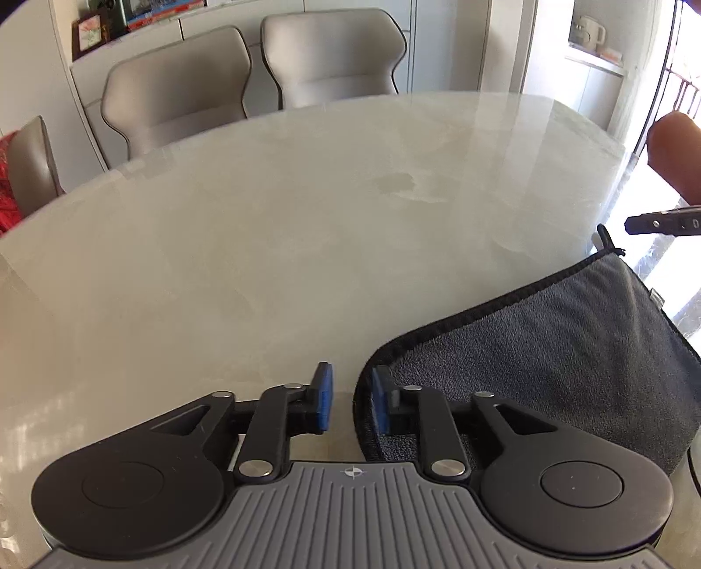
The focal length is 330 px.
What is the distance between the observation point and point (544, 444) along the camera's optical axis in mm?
62

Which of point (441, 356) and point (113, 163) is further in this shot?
point (113, 163)

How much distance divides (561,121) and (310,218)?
54.3 cm

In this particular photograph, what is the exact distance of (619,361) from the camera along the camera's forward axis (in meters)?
0.17

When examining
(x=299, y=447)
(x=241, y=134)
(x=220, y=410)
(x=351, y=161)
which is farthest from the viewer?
(x=241, y=134)

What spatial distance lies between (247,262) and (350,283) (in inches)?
3.40

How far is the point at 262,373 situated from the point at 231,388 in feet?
0.07

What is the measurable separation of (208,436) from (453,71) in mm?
1622

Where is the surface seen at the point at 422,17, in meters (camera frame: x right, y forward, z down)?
(0.270, 0.957, -1.119)

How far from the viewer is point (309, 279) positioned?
0.791 ft

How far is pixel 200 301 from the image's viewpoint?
0.757ft

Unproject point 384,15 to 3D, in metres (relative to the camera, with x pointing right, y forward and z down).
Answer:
(0.094, 0.798, -0.925)

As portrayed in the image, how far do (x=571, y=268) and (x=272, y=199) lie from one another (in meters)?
0.28

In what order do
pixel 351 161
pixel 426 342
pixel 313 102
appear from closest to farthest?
1. pixel 426 342
2. pixel 351 161
3. pixel 313 102

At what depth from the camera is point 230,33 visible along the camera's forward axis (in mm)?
675

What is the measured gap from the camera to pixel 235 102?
809 mm

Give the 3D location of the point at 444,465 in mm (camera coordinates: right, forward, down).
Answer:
(19, 61, 36)

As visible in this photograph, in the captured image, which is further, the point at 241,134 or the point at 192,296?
the point at 241,134

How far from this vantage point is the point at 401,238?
0.872 ft

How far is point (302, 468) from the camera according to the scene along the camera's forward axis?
6.0 centimetres

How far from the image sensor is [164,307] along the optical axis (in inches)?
8.96

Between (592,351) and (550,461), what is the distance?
0.17m

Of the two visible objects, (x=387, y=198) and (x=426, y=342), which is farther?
(x=387, y=198)
